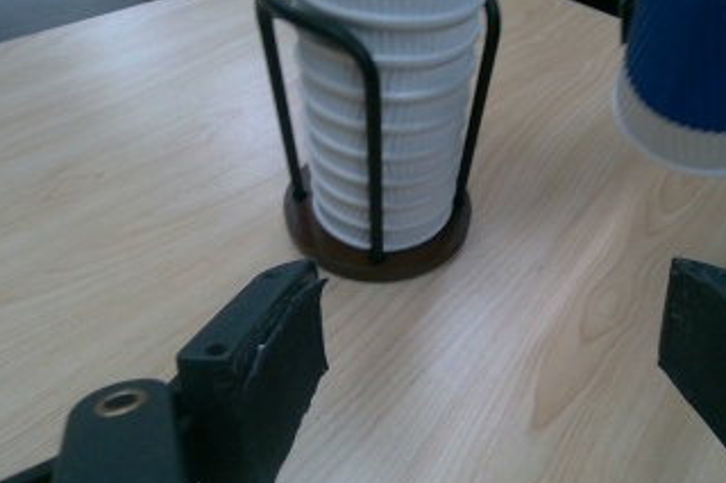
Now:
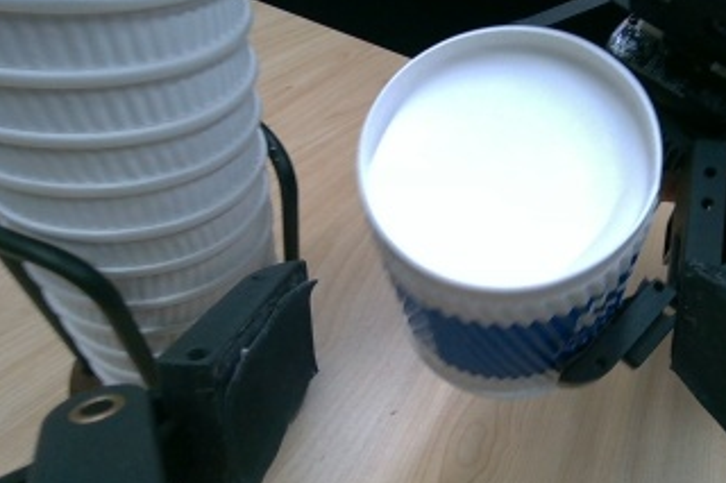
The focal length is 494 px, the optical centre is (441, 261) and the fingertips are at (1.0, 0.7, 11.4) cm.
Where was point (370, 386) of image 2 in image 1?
[523, 242]
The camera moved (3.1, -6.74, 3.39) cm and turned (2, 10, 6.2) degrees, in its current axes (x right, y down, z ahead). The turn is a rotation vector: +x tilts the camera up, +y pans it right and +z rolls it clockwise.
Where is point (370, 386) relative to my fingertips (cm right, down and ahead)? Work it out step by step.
In image 1: (523, 242)
Lens distortion: small
Corrected for the turn = (523, 242) rotated by (-2, -10, -6.2) degrees = (435, 255)
Parallax in y = 255 − 386 = -131 px
Pixels from centre = 255 − 261 = -6 px
Depth = (focal length × move down − pixels from centre × move ahead) ÷ parallax = (494 × (-6.74) − (-6) × 3.39) ÷ (-131) = (-3329.56 − (-20.34)) ÷ (-131) = -3309.22 ÷ (-131) = 25.3 cm
Right of the camera = (x − centre x) × depth ÷ focal length = (370 − 441) × 25.3 ÷ 494 = -3.6 cm
Down from the camera = (y − centre y) × depth ÷ focal length = (386 − 261) × 25.3 ÷ 494 = 6.4 cm
From the fingertips = (right, down, depth) − fingertips = (-3.6, 6.4, 25.3) − (1.0, 0.7, 11.4) = (-4.6, 5.7, 13.9) cm
Is that point where the fingertips would close? no
